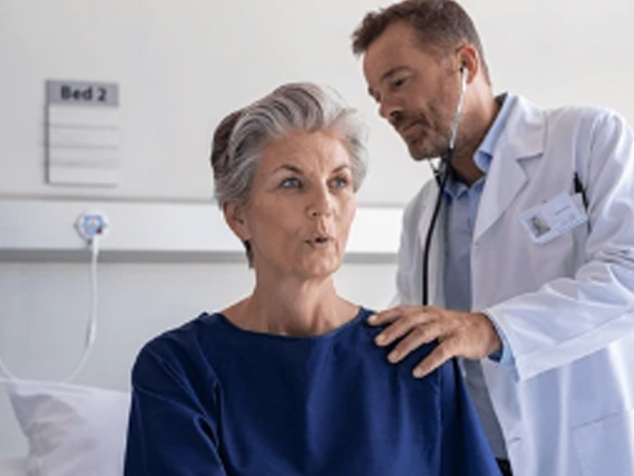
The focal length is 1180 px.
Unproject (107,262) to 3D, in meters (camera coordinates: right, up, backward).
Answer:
(-0.49, -0.06, -2.76)

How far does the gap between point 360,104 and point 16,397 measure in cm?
117

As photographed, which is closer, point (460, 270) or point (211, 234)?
point (460, 270)

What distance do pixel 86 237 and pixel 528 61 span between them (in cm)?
130

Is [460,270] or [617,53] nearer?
[460,270]

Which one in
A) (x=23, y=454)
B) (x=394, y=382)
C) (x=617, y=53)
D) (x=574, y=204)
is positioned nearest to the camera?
(x=394, y=382)

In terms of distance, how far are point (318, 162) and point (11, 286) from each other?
1262mm

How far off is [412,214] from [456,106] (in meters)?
0.34

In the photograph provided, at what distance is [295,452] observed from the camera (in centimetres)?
153

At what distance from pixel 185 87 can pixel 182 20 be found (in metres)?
0.16

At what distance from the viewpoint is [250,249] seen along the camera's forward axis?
67.5 inches

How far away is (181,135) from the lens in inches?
111

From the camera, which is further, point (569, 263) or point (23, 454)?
point (23, 454)

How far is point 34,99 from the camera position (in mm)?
2686

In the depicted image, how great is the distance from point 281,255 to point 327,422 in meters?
0.24

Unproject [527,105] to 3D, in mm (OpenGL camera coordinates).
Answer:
(382, 240, -2140)

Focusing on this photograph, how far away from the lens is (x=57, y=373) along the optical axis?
8.82 ft

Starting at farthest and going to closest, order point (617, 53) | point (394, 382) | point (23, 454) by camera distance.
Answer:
point (617, 53) → point (23, 454) → point (394, 382)

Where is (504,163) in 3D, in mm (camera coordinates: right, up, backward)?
(328, 130, -2061)

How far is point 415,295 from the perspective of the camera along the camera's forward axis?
220cm

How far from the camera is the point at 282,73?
2.93m

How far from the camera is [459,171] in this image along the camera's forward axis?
2.17 metres

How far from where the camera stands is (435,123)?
205 centimetres
